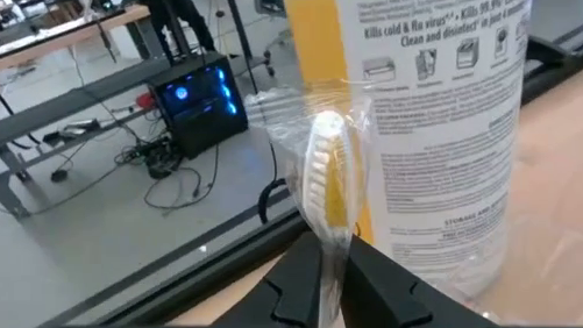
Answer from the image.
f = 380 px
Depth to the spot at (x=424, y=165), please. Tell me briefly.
Looks like 0.17 m.
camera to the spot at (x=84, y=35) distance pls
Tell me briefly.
Around 2.03 m.
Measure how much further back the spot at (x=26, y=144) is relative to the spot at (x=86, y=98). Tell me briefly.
That's about 0.41 m.
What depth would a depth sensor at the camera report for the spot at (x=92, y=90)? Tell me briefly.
It's roughly 2.18 m from the lens.
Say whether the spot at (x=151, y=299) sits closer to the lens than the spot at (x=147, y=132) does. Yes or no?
Yes
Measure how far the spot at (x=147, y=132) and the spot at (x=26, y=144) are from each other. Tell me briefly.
Estimated: 0.85 m.
